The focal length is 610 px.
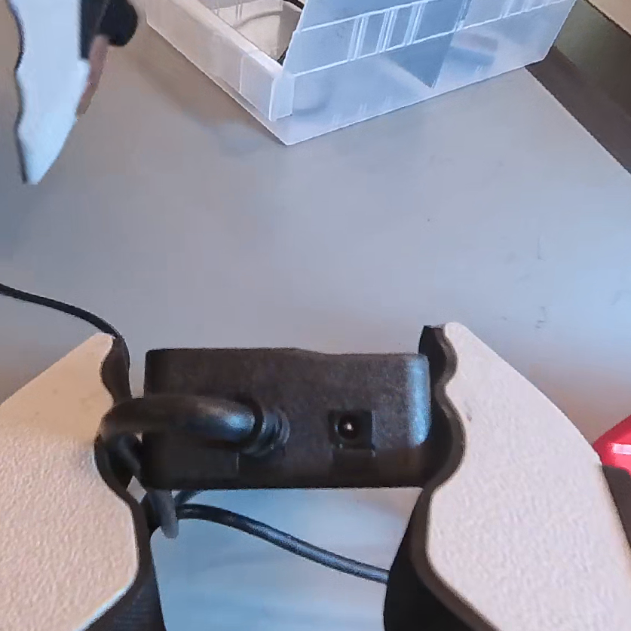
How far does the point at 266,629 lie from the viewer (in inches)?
8.05

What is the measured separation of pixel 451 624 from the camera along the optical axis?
66 mm

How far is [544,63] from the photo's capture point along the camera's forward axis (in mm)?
536

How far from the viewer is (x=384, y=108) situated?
17.55 inches

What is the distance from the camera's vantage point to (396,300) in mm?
327

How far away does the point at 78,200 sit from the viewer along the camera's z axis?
1.131 ft

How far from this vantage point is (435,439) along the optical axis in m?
0.102
